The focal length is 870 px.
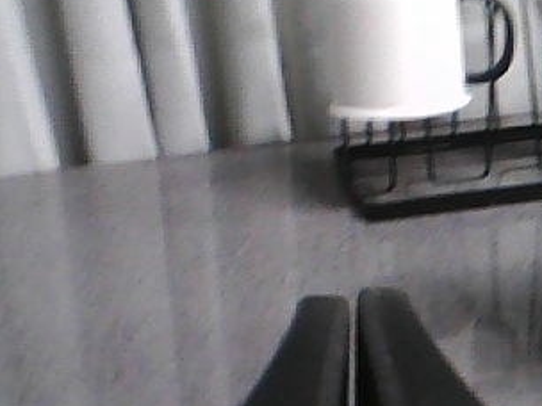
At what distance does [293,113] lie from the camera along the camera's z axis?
0.79 m

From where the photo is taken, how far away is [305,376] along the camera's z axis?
9.3 centimetres

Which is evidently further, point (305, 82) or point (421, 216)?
point (305, 82)

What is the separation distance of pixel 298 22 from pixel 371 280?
12.76 inches

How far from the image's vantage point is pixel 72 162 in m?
0.78

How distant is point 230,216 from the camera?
0.62 m

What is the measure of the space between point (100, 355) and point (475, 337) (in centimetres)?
18.9

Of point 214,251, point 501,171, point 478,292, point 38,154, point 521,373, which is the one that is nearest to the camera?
point 521,373

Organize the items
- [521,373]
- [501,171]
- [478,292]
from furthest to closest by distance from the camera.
[501,171] > [478,292] > [521,373]

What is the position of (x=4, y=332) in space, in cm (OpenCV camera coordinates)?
(-14.2, 6.8, 50.0)

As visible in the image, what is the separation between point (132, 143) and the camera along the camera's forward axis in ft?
2.50

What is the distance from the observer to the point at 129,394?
1.403 feet

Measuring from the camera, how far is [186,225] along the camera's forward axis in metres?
0.61

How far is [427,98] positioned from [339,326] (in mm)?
443

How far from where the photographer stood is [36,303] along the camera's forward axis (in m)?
0.53

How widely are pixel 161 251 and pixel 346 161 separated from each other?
16.5 centimetres

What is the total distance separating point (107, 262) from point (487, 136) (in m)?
0.31

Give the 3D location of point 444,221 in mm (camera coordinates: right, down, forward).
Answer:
(115, 13, 574)

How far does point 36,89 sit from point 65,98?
28mm

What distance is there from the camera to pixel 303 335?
0.339 ft

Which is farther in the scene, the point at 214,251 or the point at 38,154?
the point at 38,154

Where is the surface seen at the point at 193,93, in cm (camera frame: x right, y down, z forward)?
(-6.7, -9.5, 76.2)

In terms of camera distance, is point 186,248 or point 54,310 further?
point 186,248
